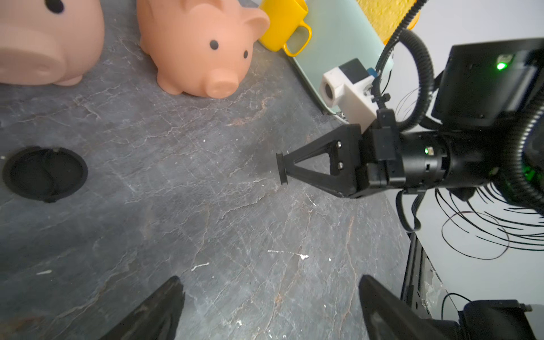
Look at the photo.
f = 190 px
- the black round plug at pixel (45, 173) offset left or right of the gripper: 14.6 cm to the left
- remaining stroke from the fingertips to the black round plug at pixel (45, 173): 4.8 cm
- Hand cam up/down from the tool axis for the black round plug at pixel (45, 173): up
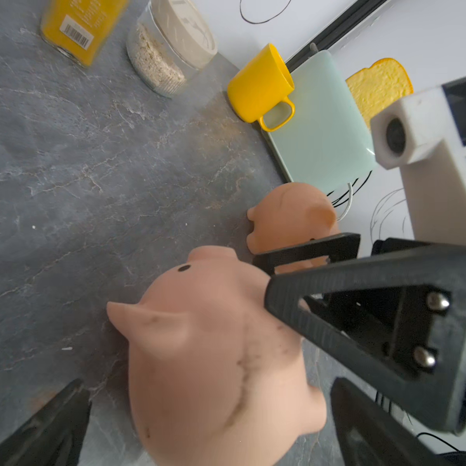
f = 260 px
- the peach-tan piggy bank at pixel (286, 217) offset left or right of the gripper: 8.9 cm to the right
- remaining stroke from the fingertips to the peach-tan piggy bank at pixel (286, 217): 21.4 cm
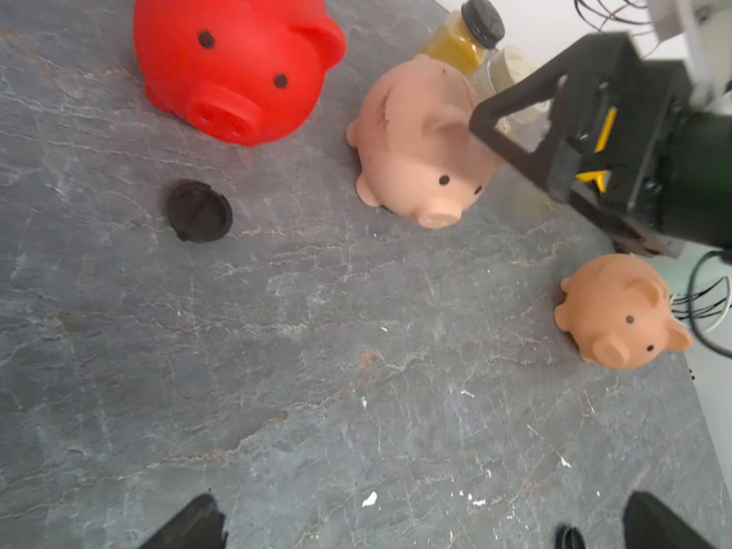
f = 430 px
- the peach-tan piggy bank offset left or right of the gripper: 19.5 cm to the right
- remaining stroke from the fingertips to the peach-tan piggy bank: 29.1 cm
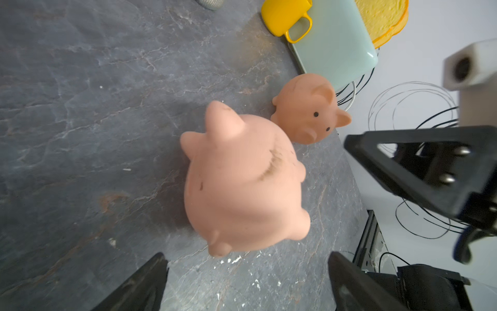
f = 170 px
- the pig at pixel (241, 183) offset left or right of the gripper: 0.3 cm to the left
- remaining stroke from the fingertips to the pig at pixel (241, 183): 3.0 cm
